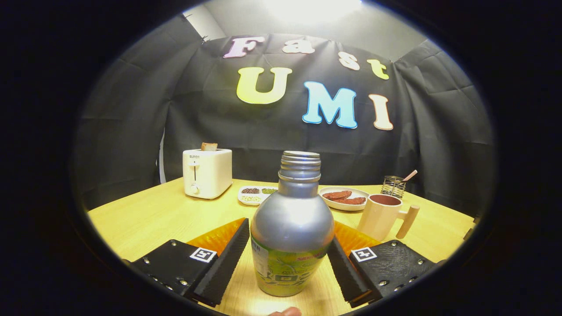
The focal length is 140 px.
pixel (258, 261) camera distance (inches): 4
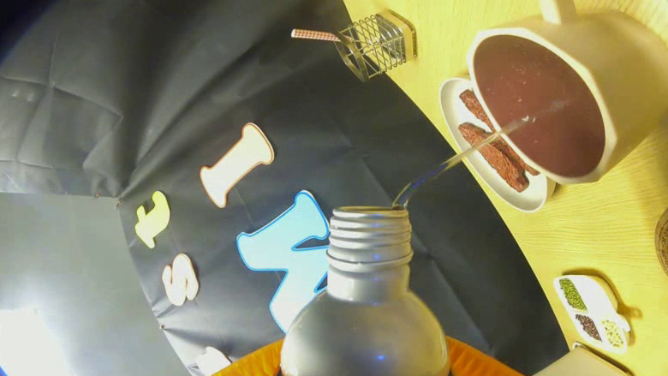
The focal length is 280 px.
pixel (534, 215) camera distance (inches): 13
